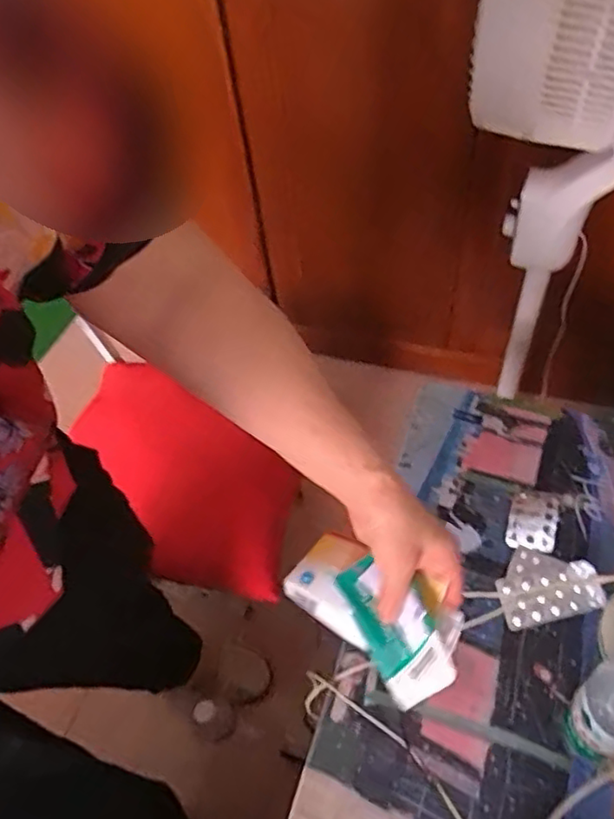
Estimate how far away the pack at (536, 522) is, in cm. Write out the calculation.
Opposite edges: (539, 492), (528, 550)
Real size ≈ 7.3 cm
Size in pixels = √((539 − 528)² + (550 − 492)²) = 59 px
Focal length ≈ 620 px
Depth = focal length × real size ÷ size in pixels = 620 × 7.3 ÷ 59 = 76.7 cm
